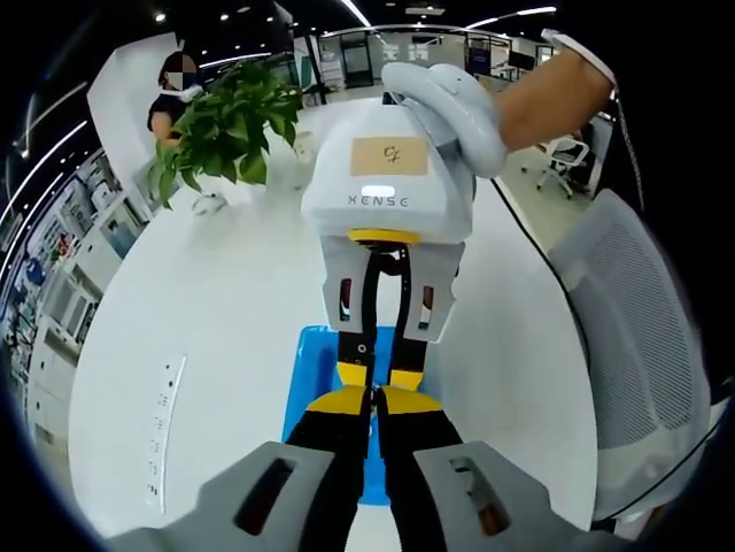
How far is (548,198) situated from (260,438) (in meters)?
2.277

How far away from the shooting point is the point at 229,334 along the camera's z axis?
30.3 cm

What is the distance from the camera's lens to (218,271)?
1.273 feet

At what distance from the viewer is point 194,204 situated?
536mm

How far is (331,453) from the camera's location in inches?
2.14

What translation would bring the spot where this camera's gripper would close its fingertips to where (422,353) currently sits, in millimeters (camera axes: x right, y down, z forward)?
(28, -10, 31)

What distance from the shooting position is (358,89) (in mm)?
4387

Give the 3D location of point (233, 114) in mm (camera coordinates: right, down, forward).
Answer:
(-247, -291, 307)

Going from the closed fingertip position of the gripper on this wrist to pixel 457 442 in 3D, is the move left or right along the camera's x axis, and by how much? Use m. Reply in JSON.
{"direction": "right", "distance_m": 0.023}

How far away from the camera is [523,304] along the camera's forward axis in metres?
0.281

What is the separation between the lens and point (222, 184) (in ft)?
1.584

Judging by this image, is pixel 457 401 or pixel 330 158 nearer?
pixel 330 158

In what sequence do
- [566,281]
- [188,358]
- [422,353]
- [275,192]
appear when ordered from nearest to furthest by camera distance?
[422,353] → [188,358] → [566,281] → [275,192]

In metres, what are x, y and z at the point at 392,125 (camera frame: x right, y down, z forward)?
(0.007, -0.053, 0.073)

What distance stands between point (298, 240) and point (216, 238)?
224mm

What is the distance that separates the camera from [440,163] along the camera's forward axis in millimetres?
72

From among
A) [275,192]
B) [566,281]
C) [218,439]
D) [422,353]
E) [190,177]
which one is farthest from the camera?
[275,192]

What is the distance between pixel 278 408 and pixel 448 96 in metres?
0.303

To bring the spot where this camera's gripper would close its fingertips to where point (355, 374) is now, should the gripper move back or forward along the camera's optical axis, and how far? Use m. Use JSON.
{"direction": "forward", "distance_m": 0.037}

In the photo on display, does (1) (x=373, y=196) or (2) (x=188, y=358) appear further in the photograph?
(2) (x=188, y=358)

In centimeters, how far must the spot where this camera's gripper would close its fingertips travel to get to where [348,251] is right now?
8.2

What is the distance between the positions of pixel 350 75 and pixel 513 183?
191.92 inches

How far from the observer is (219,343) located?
294mm

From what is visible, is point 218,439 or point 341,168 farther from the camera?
point 218,439

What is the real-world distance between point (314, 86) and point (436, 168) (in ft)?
5.733

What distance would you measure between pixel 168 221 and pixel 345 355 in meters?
0.828

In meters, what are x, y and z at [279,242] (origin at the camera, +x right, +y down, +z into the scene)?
(-0.168, -0.064, 0.414)
